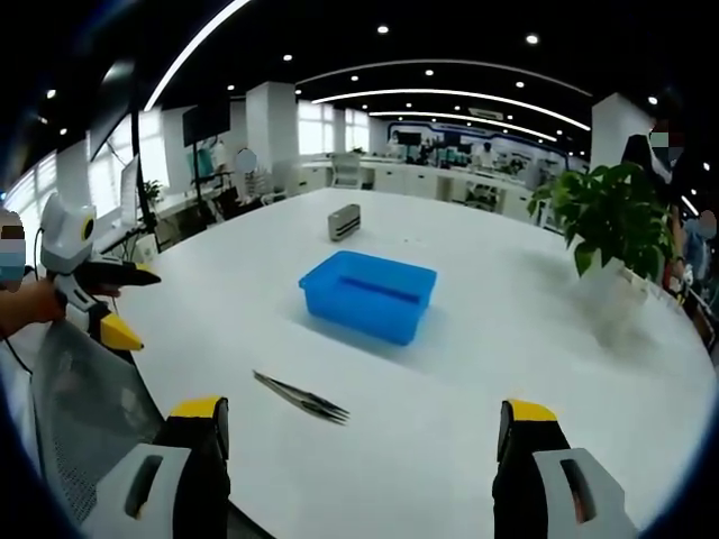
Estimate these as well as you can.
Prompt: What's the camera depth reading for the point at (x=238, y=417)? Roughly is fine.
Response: Approximately 0.2 metres.

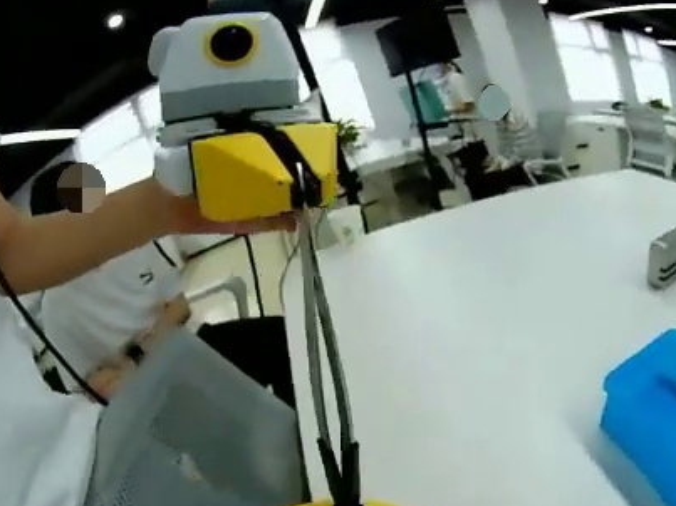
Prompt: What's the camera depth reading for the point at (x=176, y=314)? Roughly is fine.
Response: Approximately 0.9 metres.

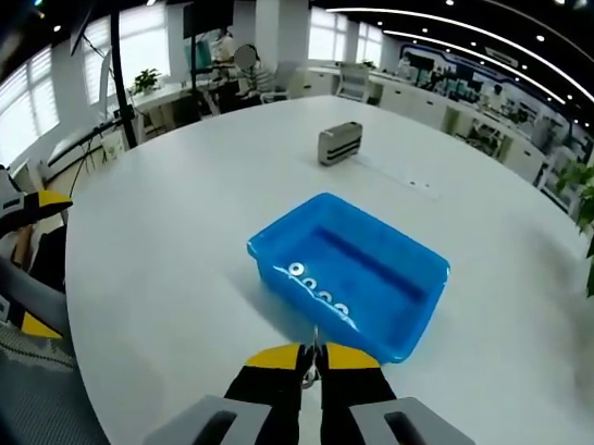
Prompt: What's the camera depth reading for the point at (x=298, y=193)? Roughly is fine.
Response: Approximately 0.4 metres.

